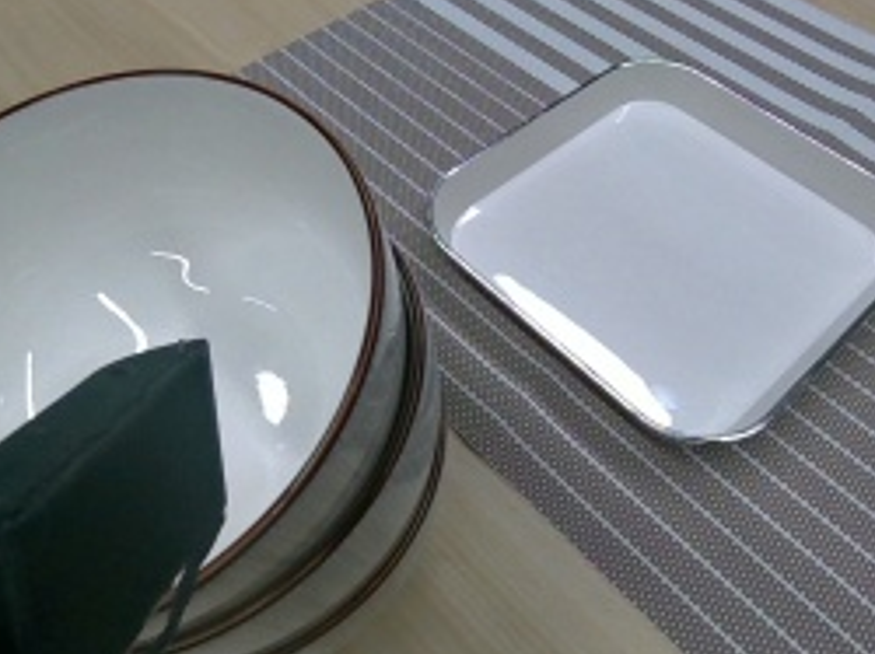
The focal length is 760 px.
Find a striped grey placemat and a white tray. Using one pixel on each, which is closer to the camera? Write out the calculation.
Striped grey placemat: pixel (757, 536), depth ≈ 23.7 cm
White tray: pixel (680, 239), depth ≈ 30.5 cm
Compare the depths: 23.7 < 30.5
Answer: striped grey placemat
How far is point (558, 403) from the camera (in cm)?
26.4
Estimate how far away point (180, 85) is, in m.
0.17
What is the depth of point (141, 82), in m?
0.17
